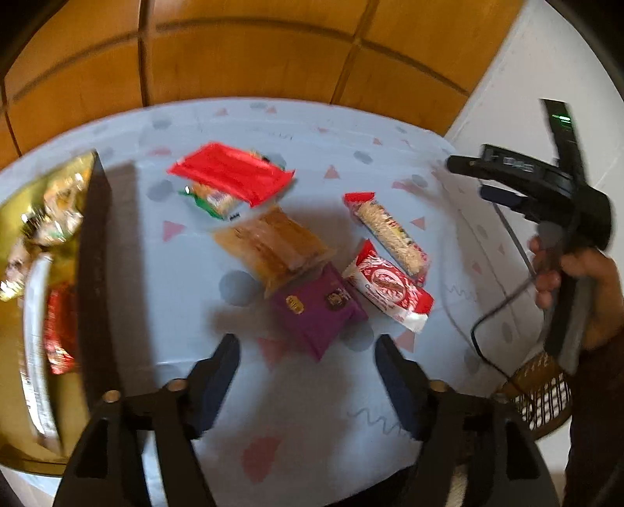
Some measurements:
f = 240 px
the red-and-white wafer bar at pixel (388, 289) depth: 205 mm
the red packet at pixel (230, 172) camera range: 205 mm
lens-to-long cereal bar at pixel (392, 232) distance: 230 mm
the purple packet at pixel (318, 308) vs the spot at pixel (435, 366) closest: the purple packet at pixel (318, 308)
the spot at pixel (346, 162) camera distance: 311 mm
